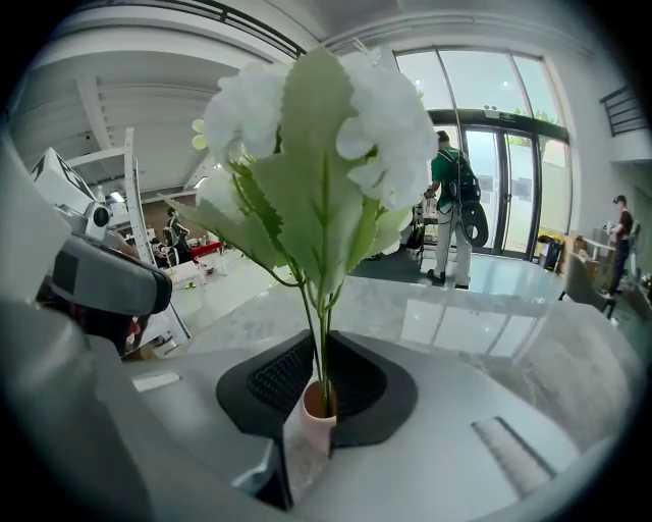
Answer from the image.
(1) Which has the larger depth value, the spot at pixel (x=423, y=306) or the spot at pixel (x=417, y=243)? Tell me briefly.
Solution: The spot at pixel (x=417, y=243), it's more distant.
(2) From where this photo was taken, how far away is the spot at pixel (x=203, y=270) in centimeters? Tell me briefly.
Solution: Maybe 348.8 centimeters.
(3) Estimate how far from the lens the spot at pixel (x=413, y=329) is. [centimeters] Tell me briefly.
Solution: It's roughly 27.1 centimeters from the lens.
